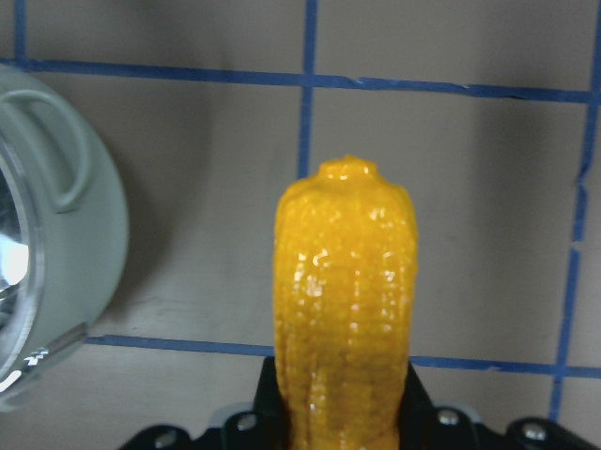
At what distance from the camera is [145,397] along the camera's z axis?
399mm

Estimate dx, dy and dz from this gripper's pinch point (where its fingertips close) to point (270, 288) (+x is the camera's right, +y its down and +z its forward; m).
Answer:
(-0.042, -0.002, 0.222)

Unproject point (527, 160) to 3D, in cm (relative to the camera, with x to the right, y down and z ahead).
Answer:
(18.3, -5.1, 36.0)

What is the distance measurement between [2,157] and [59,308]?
0.326 feet

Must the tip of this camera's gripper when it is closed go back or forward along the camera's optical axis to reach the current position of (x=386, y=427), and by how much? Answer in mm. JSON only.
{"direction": "back", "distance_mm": 34}

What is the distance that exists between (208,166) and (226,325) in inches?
5.59

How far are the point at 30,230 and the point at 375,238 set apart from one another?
22.1 cm

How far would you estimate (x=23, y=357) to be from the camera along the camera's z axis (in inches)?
10.43

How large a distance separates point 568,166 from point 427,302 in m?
0.163

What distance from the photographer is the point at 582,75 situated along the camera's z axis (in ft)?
1.148

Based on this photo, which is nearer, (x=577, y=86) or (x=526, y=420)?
(x=526, y=420)

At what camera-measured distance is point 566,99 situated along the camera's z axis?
35.3cm

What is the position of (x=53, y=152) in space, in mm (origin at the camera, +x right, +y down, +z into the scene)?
(-152, -42, 260)

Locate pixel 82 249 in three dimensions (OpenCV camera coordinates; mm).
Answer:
(-148, 18, 286)

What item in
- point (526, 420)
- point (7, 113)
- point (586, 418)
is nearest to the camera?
point (526, 420)

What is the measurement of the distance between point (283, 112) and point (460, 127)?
147mm

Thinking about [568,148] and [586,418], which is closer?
[568,148]

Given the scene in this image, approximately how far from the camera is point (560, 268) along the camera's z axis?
0.370 m

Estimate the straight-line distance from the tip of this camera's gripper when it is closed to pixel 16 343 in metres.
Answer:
0.206

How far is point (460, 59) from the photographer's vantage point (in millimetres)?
351

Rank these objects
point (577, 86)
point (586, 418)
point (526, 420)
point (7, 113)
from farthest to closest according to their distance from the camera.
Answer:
point (586, 418) > point (577, 86) > point (7, 113) > point (526, 420)

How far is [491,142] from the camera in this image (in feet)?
1.177

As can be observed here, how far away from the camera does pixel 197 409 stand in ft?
1.310

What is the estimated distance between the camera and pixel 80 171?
27.3cm

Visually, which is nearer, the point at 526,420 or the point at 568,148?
the point at 526,420

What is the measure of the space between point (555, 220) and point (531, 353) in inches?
4.71

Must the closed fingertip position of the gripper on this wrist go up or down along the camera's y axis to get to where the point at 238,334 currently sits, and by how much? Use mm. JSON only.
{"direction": "down", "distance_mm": 41}
